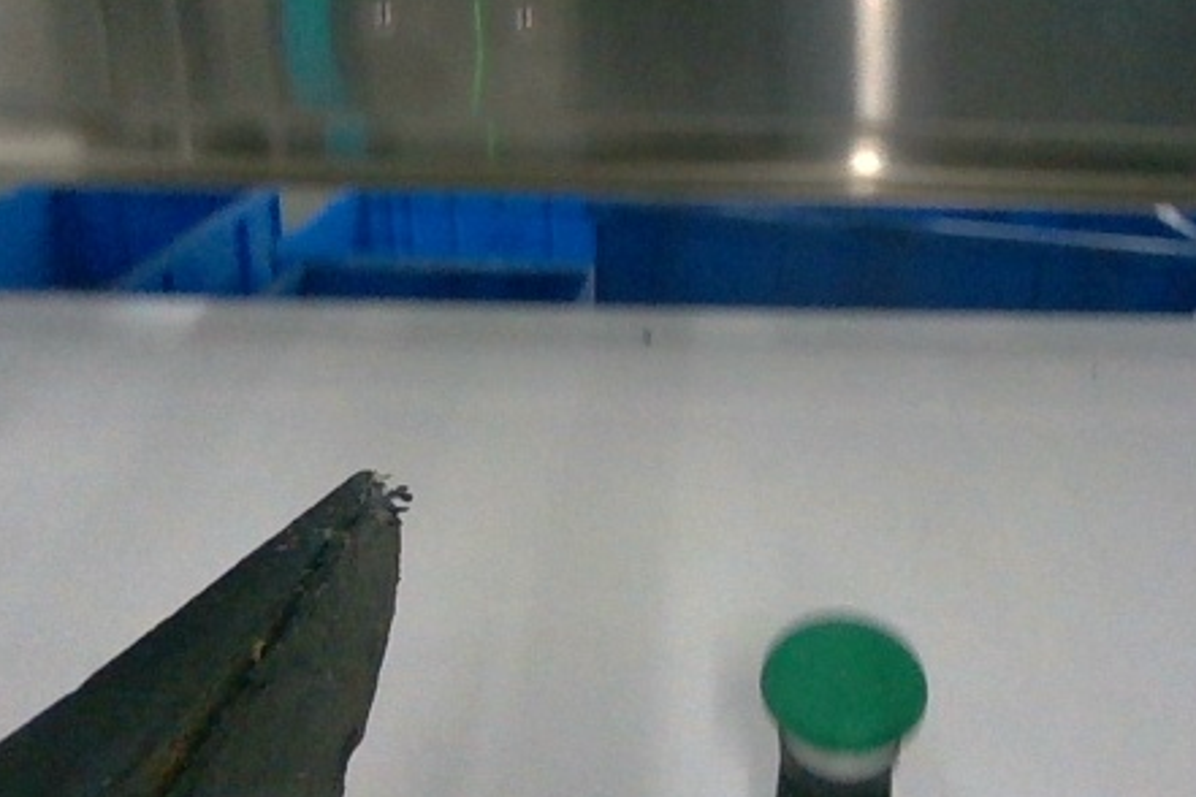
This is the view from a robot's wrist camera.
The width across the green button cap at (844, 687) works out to 1.4 inches.
